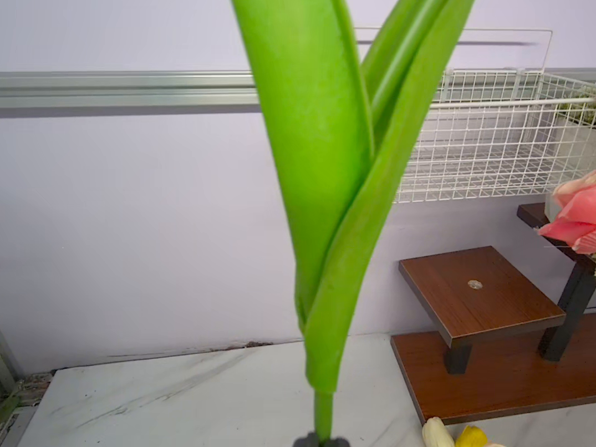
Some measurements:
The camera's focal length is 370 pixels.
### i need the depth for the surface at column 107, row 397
21.8 in.

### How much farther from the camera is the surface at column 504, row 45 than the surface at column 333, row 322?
14.3 in.

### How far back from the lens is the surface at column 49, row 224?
20.3 in.

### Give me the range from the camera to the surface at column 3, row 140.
18.4 in.

